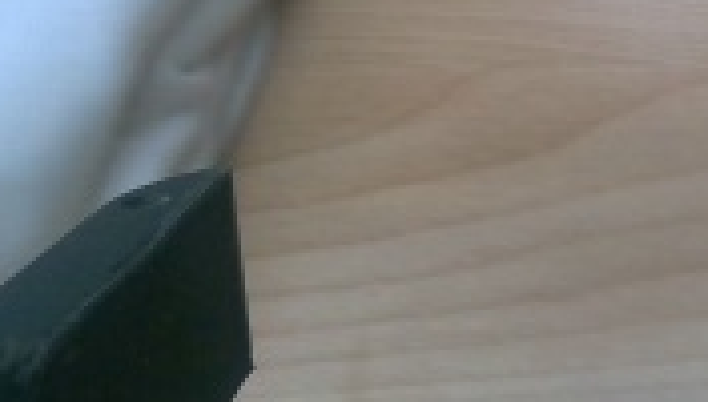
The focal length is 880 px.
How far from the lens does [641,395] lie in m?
0.136

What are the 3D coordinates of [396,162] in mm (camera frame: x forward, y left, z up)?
(174, -9, 8)

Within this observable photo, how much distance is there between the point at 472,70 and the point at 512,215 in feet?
0.123

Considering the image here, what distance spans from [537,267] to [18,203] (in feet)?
0.267

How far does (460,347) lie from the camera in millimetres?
149

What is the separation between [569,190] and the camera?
0.526 feet

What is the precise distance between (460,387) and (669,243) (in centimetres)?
4.5

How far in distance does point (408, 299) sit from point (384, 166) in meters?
0.030

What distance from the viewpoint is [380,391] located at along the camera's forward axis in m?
0.149

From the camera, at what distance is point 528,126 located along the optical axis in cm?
17.1

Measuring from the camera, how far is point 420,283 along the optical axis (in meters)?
0.158

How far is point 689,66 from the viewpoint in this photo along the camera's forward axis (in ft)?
0.555

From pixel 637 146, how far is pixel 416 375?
0.060 m

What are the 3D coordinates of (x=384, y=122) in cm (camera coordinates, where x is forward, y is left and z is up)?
(18.0, -0.7, 1.6)

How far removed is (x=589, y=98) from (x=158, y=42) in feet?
0.265

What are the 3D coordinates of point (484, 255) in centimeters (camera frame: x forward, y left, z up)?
(15.8, -2.4, -1.0)

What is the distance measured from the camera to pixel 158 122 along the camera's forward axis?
15.8 cm

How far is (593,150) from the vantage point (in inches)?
6.46
